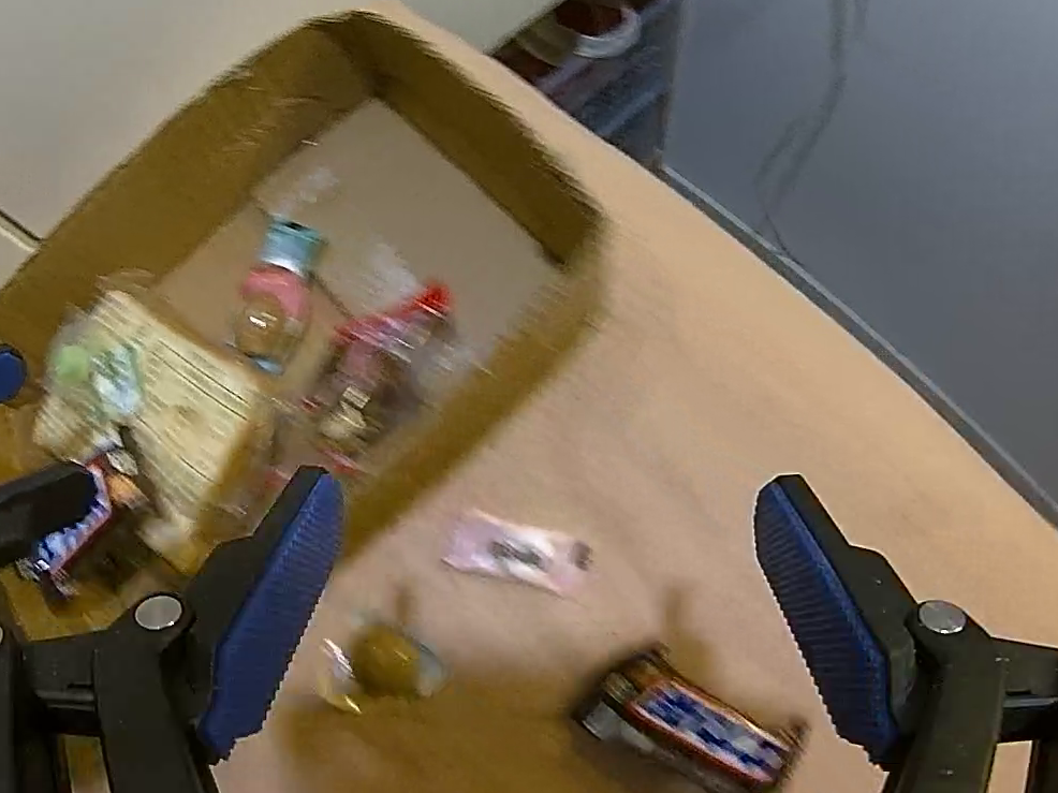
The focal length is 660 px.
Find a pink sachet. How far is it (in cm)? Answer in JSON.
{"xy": [519, 554], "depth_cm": 22.1}
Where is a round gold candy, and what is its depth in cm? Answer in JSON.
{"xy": [385, 661], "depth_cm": 20.2}
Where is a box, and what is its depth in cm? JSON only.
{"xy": [476, 92], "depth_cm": 22.7}
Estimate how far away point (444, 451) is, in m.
0.219
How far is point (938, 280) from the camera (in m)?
0.681
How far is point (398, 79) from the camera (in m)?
0.285
